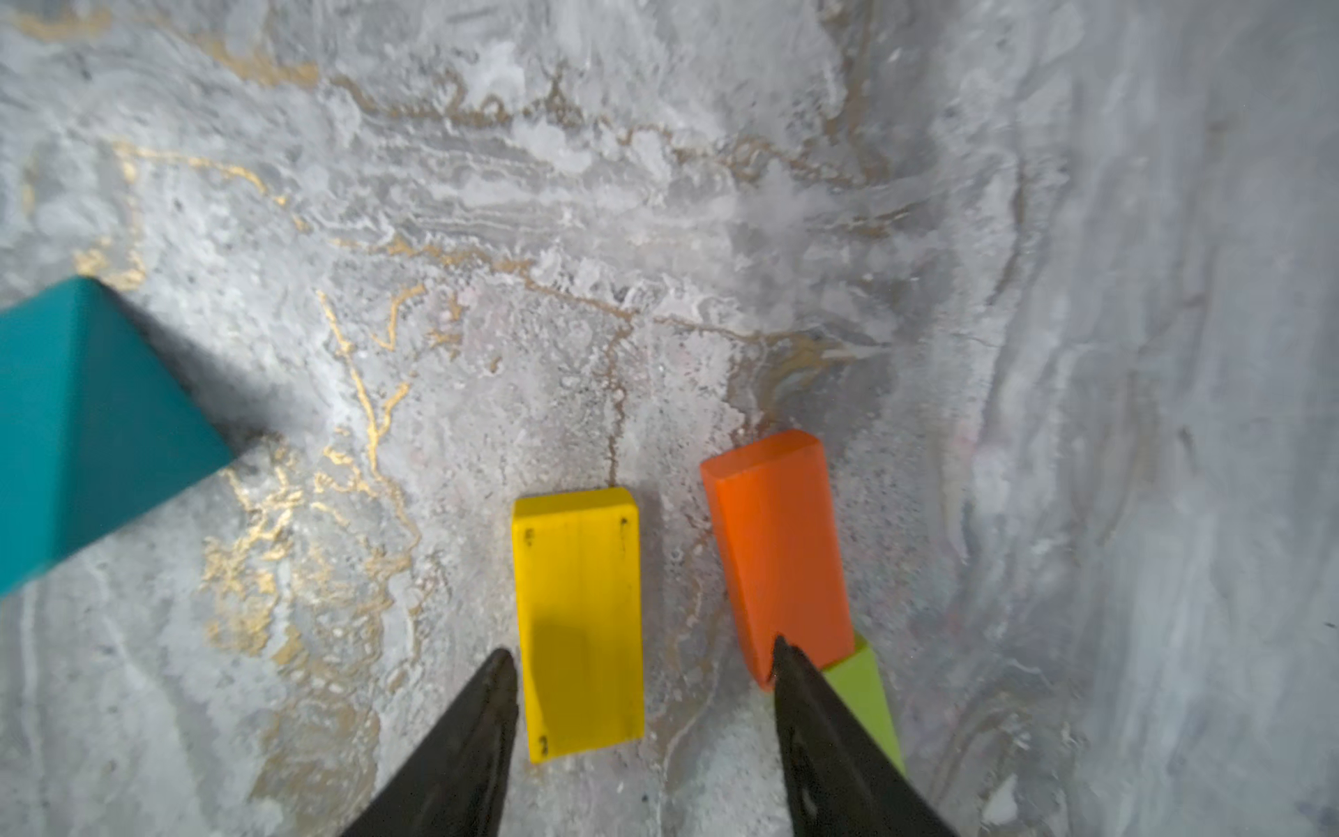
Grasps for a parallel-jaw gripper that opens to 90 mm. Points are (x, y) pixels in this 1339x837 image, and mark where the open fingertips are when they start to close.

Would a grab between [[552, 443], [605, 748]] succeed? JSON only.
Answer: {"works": true}

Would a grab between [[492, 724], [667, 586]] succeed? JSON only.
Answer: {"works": true}

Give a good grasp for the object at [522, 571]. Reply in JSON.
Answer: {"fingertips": [[476, 628], [670, 593]]}

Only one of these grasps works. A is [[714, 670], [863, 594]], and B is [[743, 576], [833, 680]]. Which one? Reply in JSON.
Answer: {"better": "A", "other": "finger_hits_object"}

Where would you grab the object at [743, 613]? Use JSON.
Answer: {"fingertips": [[692, 624], [848, 541]]}

